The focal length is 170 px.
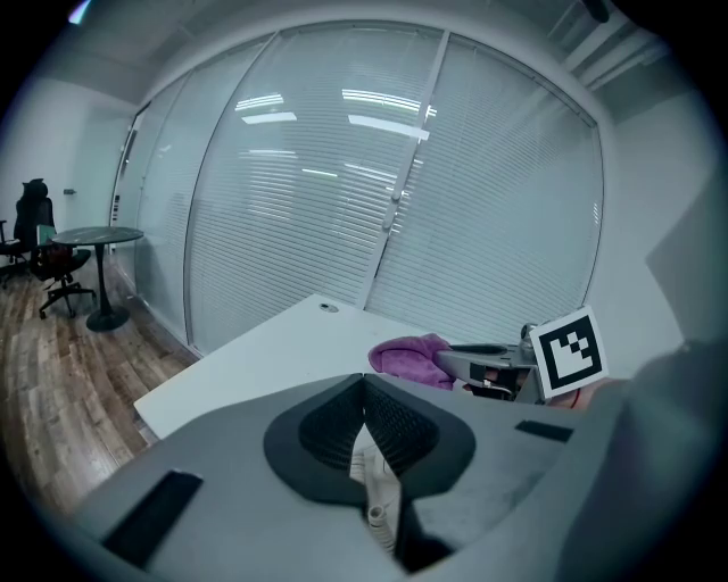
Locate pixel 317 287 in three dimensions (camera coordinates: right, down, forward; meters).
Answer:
(-0.193, -0.010, 0.682)

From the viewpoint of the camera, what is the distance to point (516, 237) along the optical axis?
548mm

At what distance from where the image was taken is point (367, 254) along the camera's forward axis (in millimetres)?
629

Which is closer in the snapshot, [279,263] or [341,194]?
[341,194]

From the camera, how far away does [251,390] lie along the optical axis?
203 mm

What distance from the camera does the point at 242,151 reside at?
603mm

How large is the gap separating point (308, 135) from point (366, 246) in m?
0.547

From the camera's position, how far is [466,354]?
0.193m

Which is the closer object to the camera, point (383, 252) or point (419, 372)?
point (419, 372)

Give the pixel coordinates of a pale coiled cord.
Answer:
(372, 479)

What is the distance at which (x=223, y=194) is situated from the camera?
0.659 metres

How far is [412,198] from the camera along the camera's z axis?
1.898 feet

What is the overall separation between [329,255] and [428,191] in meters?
0.444

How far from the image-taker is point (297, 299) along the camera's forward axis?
0.704m

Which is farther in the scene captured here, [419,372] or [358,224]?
[358,224]

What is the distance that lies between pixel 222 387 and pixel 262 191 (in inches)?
30.34

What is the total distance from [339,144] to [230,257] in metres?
0.718

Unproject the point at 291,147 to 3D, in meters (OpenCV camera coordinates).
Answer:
(-0.316, -0.610, 0.580)
